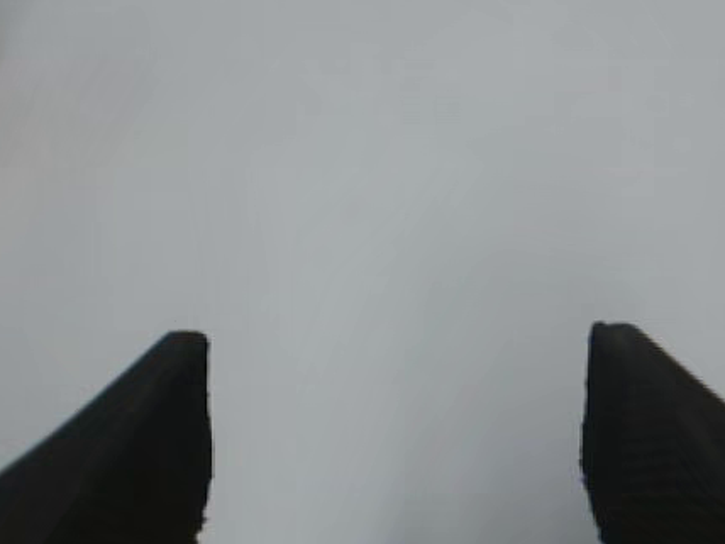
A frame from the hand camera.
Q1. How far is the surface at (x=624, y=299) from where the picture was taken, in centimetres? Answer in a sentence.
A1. The estimated depth of the surface at (x=624, y=299) from the camera is 40.3 centimeters.

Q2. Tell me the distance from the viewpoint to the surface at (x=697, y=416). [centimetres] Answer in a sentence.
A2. From the viewpoint of this photo, the surface at (x=697, y=416) is 9.1 centimeters away.

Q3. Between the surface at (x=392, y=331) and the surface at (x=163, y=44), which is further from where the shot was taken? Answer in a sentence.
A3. Of the pair the surface at (x=163, y=44) and the surface at (x=392, y=331), the one farther out is the surface at (x=163, y=44).

